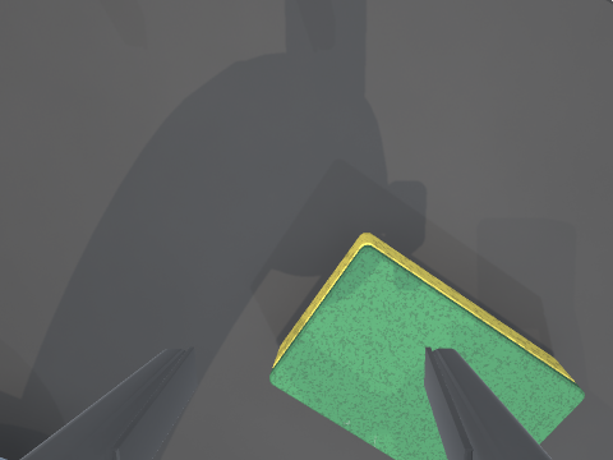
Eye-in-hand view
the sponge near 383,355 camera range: 160 mm.
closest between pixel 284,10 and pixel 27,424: Pixel 284,10.
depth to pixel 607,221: 163 mm.
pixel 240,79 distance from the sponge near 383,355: 125 mm.
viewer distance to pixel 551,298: 173 mm.
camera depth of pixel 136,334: 202 mm.
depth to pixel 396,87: 161 mm.
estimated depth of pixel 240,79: 168 mm.
